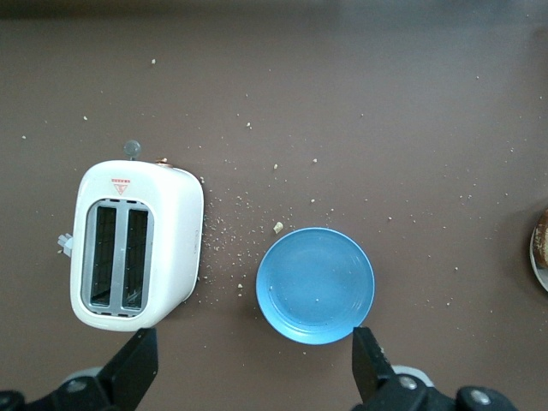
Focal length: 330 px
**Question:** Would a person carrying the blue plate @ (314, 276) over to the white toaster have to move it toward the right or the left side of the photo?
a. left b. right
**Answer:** a. left

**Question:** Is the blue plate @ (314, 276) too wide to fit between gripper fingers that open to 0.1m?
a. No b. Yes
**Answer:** b. Yes

